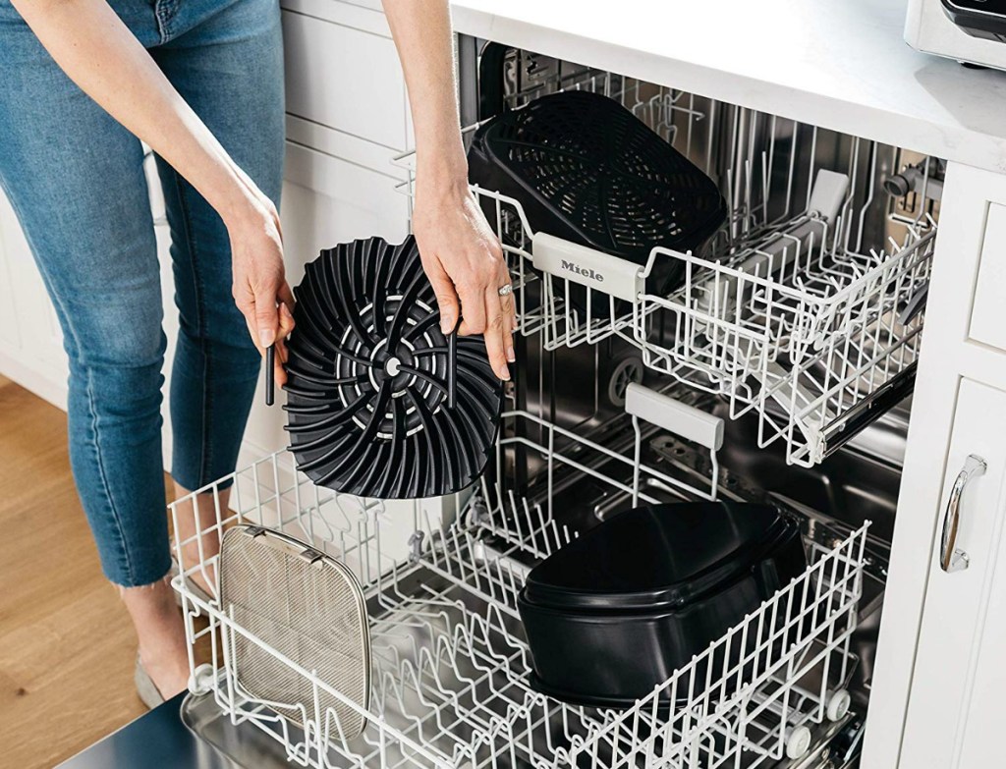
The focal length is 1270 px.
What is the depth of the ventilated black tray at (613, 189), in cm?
130.2
